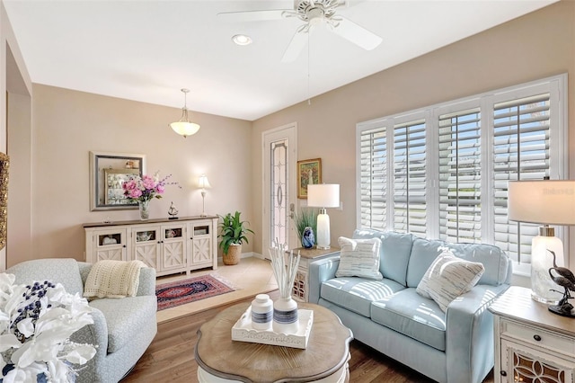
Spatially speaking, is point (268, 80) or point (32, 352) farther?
point (268, 80)

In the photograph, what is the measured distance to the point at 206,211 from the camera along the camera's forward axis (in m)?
5.12

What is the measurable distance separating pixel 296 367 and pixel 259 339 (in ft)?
0.87

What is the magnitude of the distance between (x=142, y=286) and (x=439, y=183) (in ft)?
9.55

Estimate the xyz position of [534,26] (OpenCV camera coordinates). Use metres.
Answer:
(1.94, -1.30, 2.19)

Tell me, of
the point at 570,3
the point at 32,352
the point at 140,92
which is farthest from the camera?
the point at 140,92

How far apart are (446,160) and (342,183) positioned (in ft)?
4.38

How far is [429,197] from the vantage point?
9.30ft

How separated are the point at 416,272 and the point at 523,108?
1608 mm

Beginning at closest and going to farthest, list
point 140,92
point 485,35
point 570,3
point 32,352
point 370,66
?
1. point 32,352
2. point 570,3
3. point 485,35
4. point 370,66
5. point 140,92

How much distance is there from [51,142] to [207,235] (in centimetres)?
247

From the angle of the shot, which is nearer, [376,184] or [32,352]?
[32,352]

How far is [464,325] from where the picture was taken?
1.72 meters

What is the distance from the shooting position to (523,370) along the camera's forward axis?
1568 mm

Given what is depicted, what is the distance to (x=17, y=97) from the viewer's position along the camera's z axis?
349 centimetres

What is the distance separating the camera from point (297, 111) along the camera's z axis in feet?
14.8

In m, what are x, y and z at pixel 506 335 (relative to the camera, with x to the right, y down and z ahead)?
(1.28, 0.84, 1.63)

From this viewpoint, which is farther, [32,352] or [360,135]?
[360,135]

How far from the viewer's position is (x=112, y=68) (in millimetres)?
3205

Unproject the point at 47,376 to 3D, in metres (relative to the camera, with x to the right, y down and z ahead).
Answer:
(-0.56, 0.43, 0.66)

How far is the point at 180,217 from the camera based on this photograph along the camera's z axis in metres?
4.78

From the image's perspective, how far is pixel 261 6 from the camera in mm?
2141

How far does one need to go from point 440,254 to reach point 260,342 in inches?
67.2
